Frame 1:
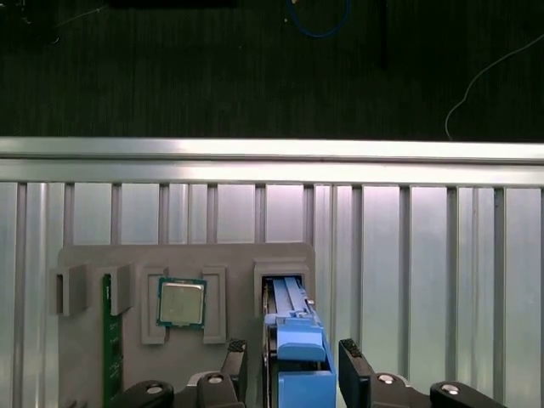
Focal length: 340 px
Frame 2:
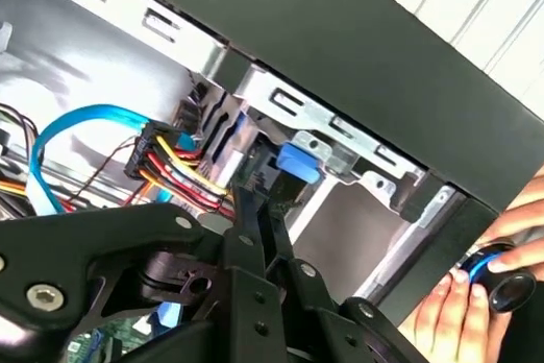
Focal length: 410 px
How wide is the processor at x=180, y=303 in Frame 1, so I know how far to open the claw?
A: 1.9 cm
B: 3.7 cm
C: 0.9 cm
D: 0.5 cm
B
